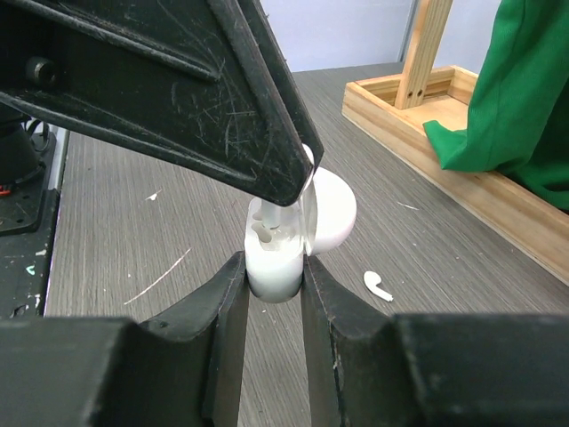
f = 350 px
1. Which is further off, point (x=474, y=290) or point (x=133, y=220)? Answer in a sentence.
When point (x=474, y=290) and point (x=133, y=220) are compared by camera distance, the farther is point (x=133, y=220).
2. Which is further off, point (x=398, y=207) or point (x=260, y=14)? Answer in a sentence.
When point (x=398, y=207) and point (x=260, y=14) are compared by camera distance, the farther is point (x=398, y=207).
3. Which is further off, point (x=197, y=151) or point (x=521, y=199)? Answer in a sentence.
When point (x=197, y=151) and point (x=521, y=199) are compared by camera distance, the farther is point (x=521, y=199).
